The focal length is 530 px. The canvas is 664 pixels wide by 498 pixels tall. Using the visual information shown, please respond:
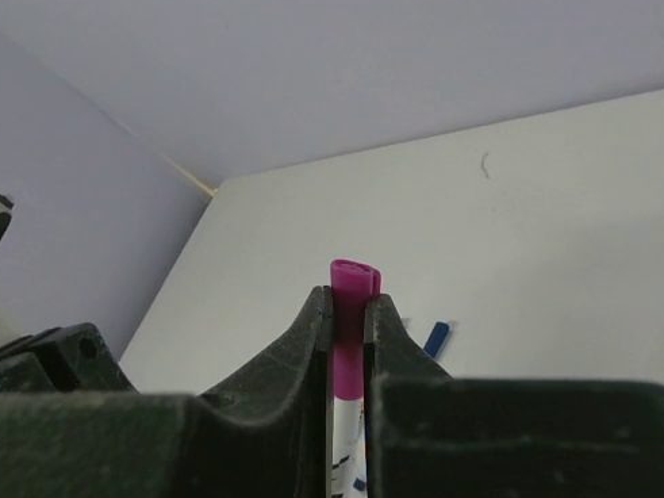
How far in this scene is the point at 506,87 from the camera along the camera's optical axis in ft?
1.608

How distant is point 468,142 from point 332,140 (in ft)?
0.618

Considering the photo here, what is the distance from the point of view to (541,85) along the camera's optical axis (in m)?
0.473

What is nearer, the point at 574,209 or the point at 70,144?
the point at 574,209

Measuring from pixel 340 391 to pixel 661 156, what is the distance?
358 millimetres

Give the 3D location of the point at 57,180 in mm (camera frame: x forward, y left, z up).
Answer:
(751, 371, 93)

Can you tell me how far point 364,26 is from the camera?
493mm

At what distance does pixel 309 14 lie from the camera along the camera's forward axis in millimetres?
506

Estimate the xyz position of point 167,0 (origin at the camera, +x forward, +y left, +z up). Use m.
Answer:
(0.561, 0.171, 0.258)

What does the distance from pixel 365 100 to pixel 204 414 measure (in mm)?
567

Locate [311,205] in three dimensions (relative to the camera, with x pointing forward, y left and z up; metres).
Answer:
(0.655, 0.024, 0.054)

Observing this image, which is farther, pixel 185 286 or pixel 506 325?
pixel 185 286

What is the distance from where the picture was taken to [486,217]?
0.466 m

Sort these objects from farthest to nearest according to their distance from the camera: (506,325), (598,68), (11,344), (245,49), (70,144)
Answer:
(70,144) > (245,49) > (598,68) > (506,325) > (11,344)

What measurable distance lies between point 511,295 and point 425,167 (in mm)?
202

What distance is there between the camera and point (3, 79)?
71.0 cm

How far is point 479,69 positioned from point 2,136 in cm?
60.0

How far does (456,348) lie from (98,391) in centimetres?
28.4

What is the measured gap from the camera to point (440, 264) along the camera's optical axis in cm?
47.0

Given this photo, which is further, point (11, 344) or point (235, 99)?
point (235, 99)

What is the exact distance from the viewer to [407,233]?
0.520 m

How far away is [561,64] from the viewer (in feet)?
1.462

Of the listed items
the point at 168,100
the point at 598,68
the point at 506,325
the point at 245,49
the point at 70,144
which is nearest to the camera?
the point at 506,325
